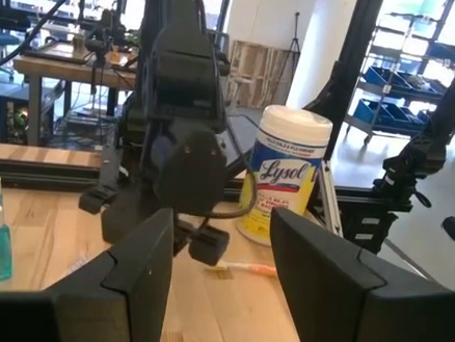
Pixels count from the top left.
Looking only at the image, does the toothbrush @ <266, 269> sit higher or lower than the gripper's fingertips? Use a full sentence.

The toothbrush @ <266, 269> is lower in the image.

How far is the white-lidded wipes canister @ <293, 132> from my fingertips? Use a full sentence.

The gap between the jaw tips and the white-lidded wipes canister @ <293, 132> is about 0.401 metres.

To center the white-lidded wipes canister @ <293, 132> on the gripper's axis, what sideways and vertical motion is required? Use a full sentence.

The alignment correction needed for the white-lidded wipes canister @ <293, 132> in gripper coordinates is 0.130 metres to the right and 0.075 metres down.

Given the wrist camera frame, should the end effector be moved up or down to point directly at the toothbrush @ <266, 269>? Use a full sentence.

As shown by the wrist cam, the gripper reaches the toothbrush @ <266, 269> in aim by moving down.

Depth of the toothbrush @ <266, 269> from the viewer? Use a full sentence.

Relative to the camera, the toothbrush @ <266, 269> sits at a depth of 0.483 metres.

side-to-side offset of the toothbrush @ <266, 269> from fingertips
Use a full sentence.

Relative to the jaws, the side-to-side position of the toothbrush @ <266, 269> is 0.091 metres to the right.

